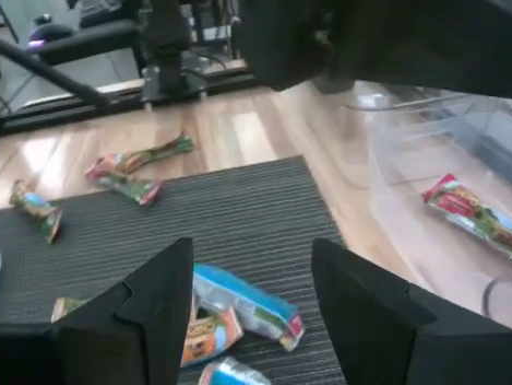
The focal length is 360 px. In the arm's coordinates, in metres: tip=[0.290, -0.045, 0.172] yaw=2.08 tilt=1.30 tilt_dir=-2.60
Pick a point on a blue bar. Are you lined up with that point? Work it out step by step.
Blue bar: pixel (245, 303)
Where the gripper would land if lowered vertically: below the image
Offset right in the image ≈ -0.011 m
Offset up in the image ≈ 0.100 m
Image right, in the arm's axes = (cos(yaw), sin(yaw)) = (cos(2.08), sin(2.08)) = (-0.487, 0.873)
Image up, in the arm's axes = (-sin(yaw), cos(yaw)) = (-0.873, -0.487)
Move = offset right · image right + offset up · image up = -0.011 · (-0.487, 0.873) + 0.100 · (-0.873, -0.487) = (-0.082, -0.058) m
Target = tip + move = (0.290, -0.045) + (-0.082, -0.058) = (0.208, -0.103) m
Length of the move = √((-0.082)² + (-0.058)²) = 0.100 m
Lined up (within 0.02 m)? 0.100 ≥ 0.02, so no
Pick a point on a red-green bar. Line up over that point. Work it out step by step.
Red-green bar: pixel (486, 220)
Where the gripper would land if lowered vertically: below the image
Offset right in the image ≈ 0.213 m
Offset up in the image ≈ 0.165 m
Image right, in the arm's axes = (cos(yaw), sin(yaw)) = (cos(2.08), sin(2.08)) = (-0.487, 0.873)
Image up, in the arm's axes = (-sin(yaw), cos(yaw)) = (-0.873, -0.487)
Move = offset right · image right + offset up · image up = 0.213 · (-0.487, 0.873) + 0.165 · (-0.873, -0.487) = (-0.248, 0.106) m
Target = tip + move = (0.290, -0.045) + (-0.248, 0.106) = (0.042, 0.061) m
Length of the move = √((-0.248)² + 0.106²) = 0.270 m
Already lined up (within 0.02 m)? 0.270 ≥ 0.02, so no
